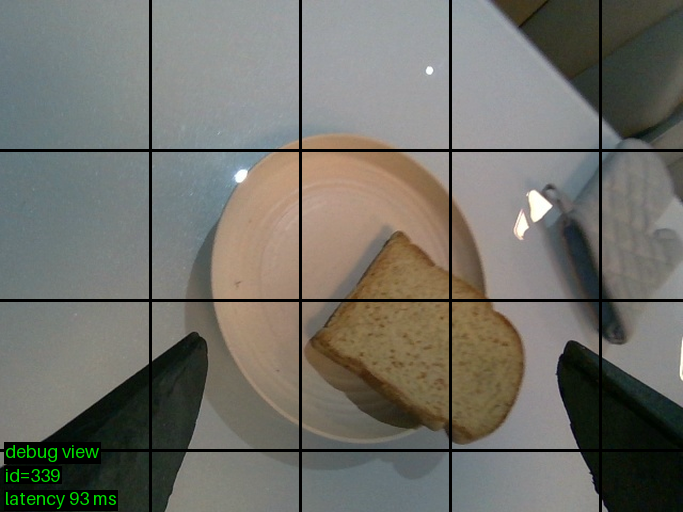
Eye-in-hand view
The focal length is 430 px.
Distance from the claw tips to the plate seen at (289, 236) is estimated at 22.6 cm.
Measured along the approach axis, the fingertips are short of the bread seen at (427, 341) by 15.8 cm.
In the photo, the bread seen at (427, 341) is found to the right of the gripper.
